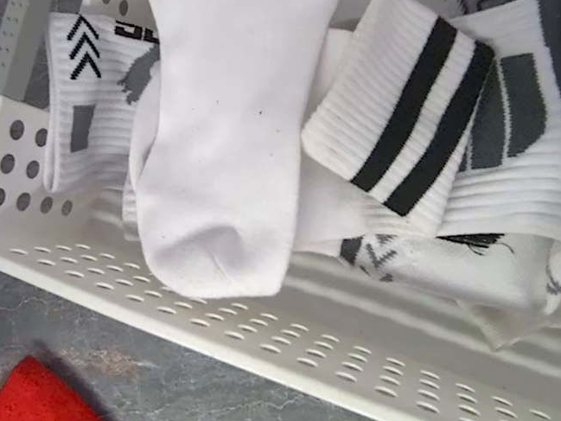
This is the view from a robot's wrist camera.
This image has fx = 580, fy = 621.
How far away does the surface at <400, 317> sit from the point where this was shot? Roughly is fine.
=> approx. 27 centimeters
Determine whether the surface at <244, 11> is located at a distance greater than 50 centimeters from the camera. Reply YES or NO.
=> NO
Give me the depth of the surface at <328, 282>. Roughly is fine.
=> approx. 28 centimeters
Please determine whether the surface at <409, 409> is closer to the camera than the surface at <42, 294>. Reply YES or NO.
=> YES
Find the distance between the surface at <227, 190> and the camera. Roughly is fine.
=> approx. 22 centimeters
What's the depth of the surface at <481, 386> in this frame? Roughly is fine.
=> approx. 25 centimeters
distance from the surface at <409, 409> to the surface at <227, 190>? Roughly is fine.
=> approx. 10 centimeters
